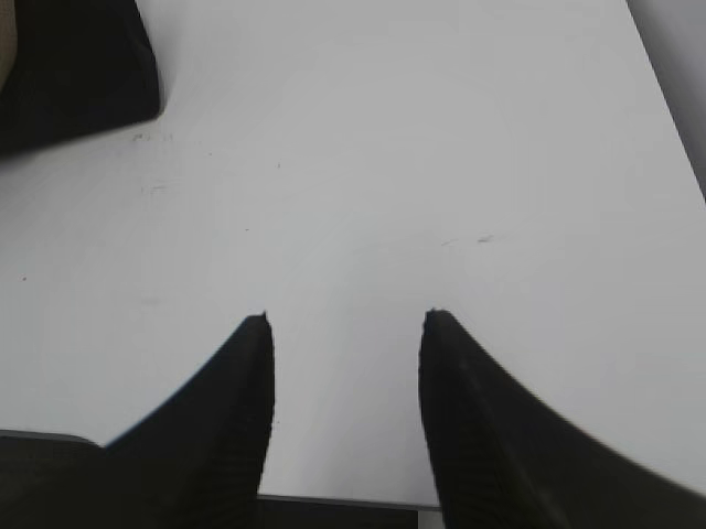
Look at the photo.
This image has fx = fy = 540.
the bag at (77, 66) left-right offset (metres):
0.19 left
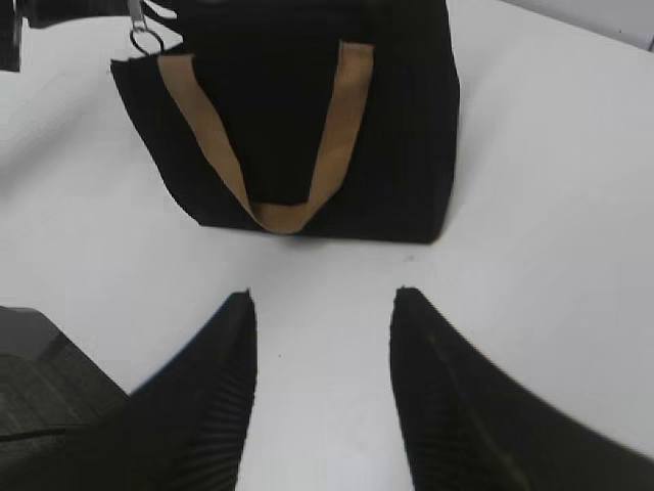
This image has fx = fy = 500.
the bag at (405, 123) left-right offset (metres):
0.06 right
